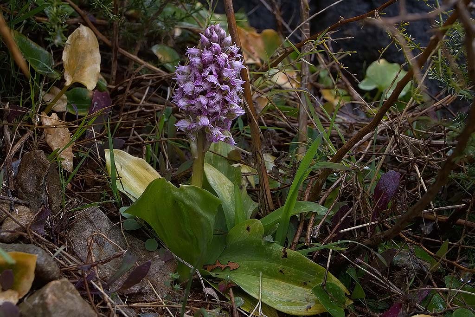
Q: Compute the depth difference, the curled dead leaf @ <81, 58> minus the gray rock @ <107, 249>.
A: My estimate is 91 millimeters.
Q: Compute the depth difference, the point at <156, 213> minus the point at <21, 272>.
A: My estimate is 62 millimeters.
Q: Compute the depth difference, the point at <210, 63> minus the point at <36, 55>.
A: My estimate is -93 millimeters.
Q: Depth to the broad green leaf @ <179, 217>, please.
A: Roughly 389 millimeters.
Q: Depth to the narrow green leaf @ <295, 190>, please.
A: Approximately 395 millimeters.
